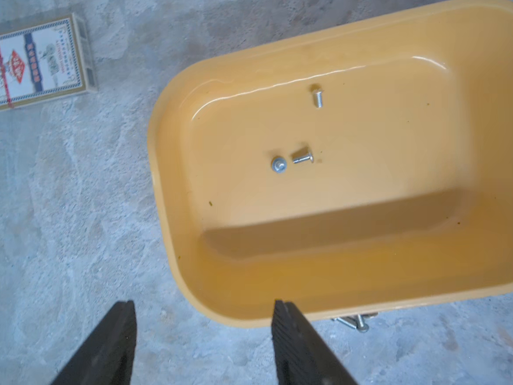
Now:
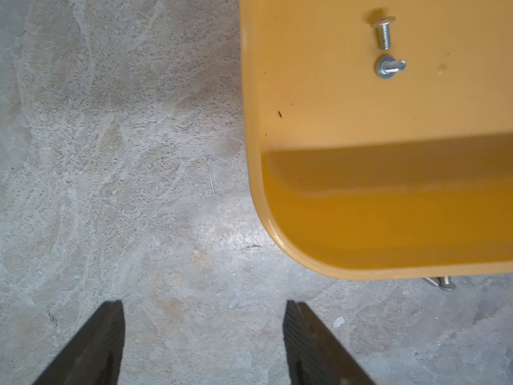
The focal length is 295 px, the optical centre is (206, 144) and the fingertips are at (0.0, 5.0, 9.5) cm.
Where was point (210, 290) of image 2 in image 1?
[178, 343]
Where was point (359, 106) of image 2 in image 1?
[265, 193]
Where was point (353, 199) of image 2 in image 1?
[271, 263]
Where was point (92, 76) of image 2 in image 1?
[80, 188]
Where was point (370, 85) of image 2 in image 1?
[270, 178]
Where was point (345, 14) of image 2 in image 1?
[244, 133]
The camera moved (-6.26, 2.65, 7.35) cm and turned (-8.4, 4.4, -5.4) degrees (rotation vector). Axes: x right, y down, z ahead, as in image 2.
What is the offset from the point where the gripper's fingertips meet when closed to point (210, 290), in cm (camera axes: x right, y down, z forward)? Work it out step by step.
Same point in image 1: (178, 343)
Lens distortion: small
Without the rotation = (178, 343) rotated by (8.4, -4.4, 5.4) degrees = (143, 283)
Parallax in x = 143 - 210 = -67 px
Pixels from centre = 143 - 206 = -63 px
Depth = (focal length * move right - pixels from centre * move ahead) / parallax = (295 * (-6.26) - (-63) * 7.35) / (-67) = (-1846.7 - (-463.05)) / (-67) = -1383.65 / (-67) = 20.7 cm
Right of the camera ~ 0.3 cm
Down from the camera ~ 9.6 cm
From the fingertips = (right, down, depth) - fingertips = (0.3, 9.6, 20.7) - (0.0, 5.0, 9.5) = (0.3, 4.6, 11.2) cm
Between the fingers? no
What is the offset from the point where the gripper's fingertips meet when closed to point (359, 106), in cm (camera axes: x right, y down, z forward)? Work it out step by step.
Same point in image 1: (265, 193)
Lens distortion: small
Without the rotation = (265, 193) rotated by (8.4, -4.4, 5.4) degrees = (238, 153)
Parallax in x = 238 - 359 = -121 px
Pixels from centre = 238 - 206 = 32 px
Depth = (focal length * move right - pixels from centre * move ahead) / parallax = (295 * (-6.26) - 32 * 7.35) / (-121) = (-1846.7 - 235.2) / (-121) = -2081.9 / (-121) = 17.2 cm
Right of the camera = (x - centre x) * depth / focal length = (359 - 206) * 17.2 / 295 = 8.9 cm
Down from the camera = (y - centre y) * depth / focal length = (106 - 144) * 17.2 / 295 = -2.2 cm
From the fingertips = (right, down, depth) - fingertips = (8.9, -2.2, 17.2) - (0.0, 5.0, 9.5) = (8.9, -7.2, 7.7) cm
Between the fingers? no
